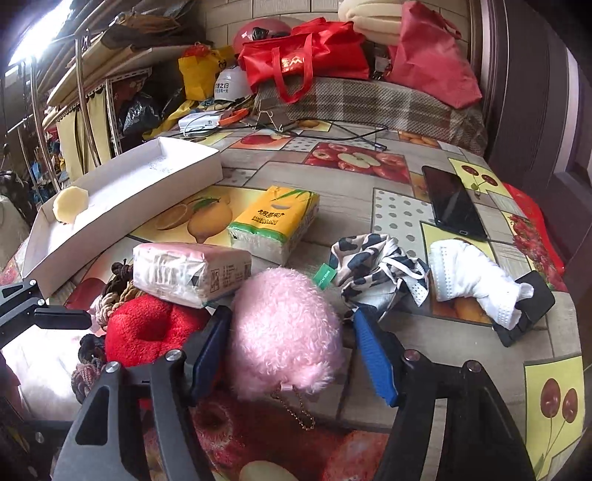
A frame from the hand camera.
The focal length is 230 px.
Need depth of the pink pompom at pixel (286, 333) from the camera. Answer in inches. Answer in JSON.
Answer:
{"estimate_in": 3.7}
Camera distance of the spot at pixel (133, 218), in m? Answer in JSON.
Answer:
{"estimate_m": 0.209}
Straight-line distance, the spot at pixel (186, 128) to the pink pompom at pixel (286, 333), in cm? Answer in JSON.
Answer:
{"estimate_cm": 62.1}
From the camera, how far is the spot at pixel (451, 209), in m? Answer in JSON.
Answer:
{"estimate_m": 0.229}
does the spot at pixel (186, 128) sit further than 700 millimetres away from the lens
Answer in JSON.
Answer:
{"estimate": false}
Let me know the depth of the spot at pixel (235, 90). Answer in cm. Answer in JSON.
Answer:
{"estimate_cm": 69.5}
